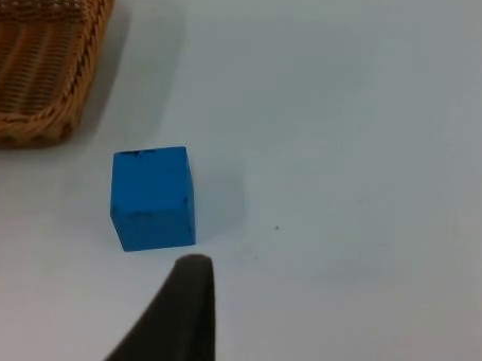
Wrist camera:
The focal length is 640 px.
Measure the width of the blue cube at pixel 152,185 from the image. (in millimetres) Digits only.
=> 50
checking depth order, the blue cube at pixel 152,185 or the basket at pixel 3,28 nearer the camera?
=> blue cube
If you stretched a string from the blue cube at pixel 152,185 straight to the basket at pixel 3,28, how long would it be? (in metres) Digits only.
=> 0.262
